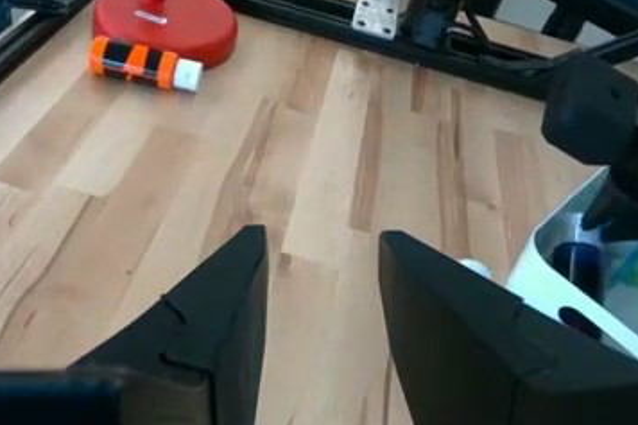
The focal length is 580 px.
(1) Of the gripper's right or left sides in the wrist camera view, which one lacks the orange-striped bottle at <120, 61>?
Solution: right
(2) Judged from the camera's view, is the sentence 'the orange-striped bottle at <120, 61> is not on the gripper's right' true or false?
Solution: true
